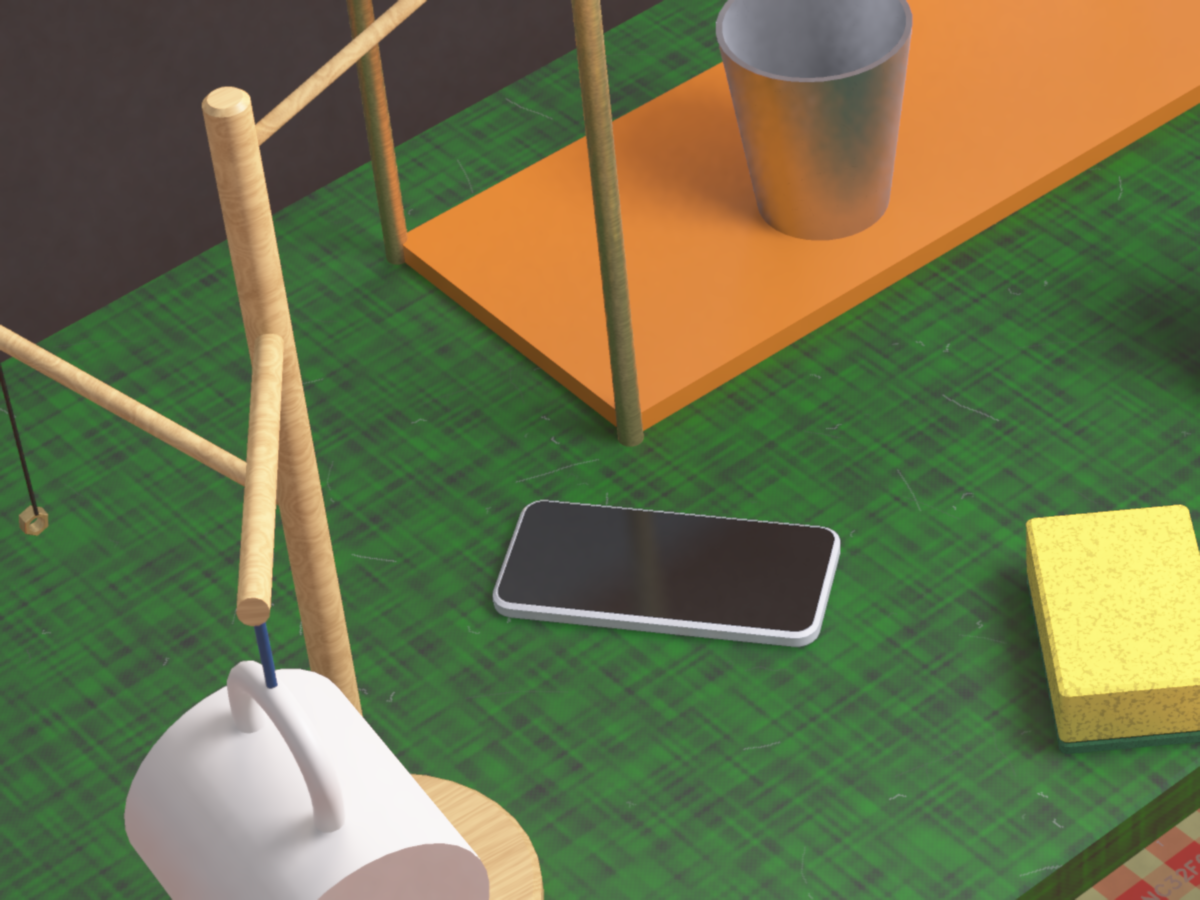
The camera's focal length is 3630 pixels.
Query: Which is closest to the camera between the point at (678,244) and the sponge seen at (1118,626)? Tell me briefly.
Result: The sponge seen at (1118,626) is nearer the lens.
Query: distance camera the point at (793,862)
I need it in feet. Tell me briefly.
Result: 4.7 ft from the camera.
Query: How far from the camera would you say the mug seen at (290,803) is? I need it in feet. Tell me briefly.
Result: 3.7 ft or so.
